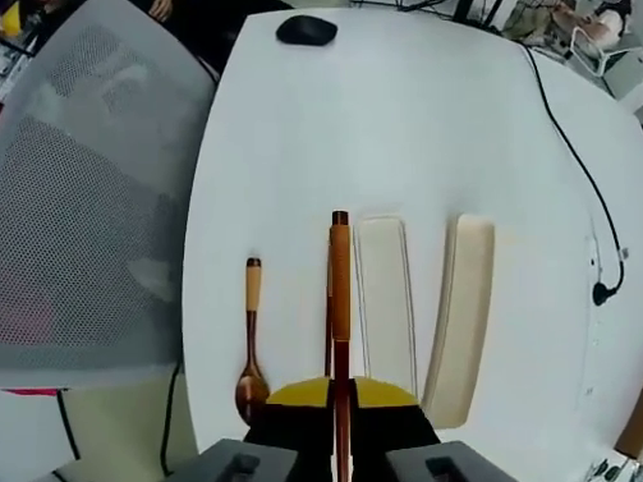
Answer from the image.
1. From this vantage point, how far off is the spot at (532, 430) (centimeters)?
It's 22.2 cm away.
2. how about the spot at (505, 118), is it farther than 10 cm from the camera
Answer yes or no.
yes
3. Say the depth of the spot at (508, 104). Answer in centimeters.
It's 32.0 cm away.
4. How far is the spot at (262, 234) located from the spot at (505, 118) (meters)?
Looks like 0.392 m.
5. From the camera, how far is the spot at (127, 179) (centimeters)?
Close to 25.5 cm.
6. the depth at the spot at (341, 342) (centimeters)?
Somewhere near 11.7 cm.
